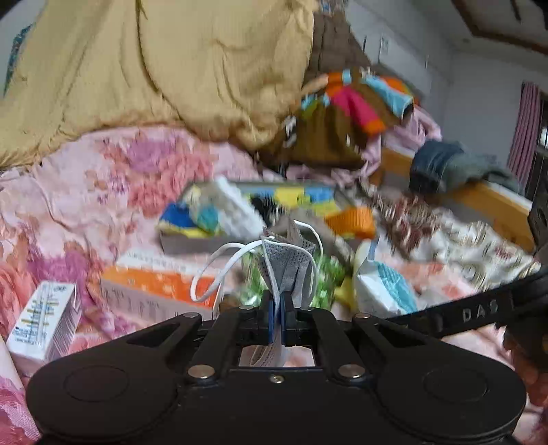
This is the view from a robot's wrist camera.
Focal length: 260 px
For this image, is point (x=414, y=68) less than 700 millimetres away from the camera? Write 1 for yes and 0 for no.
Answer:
0
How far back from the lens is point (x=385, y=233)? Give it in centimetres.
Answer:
Roughly 46.9 centimetres from the viewpoint.
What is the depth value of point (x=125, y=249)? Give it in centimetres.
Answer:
That's 33.5 centimetres.
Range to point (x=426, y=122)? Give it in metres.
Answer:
0.708 metres from the camera.
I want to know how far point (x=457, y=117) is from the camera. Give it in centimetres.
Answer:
About 208.4 centimetres from the camera.
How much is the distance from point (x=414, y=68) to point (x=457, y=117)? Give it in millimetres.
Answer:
Straight line: 1139 millimetres.
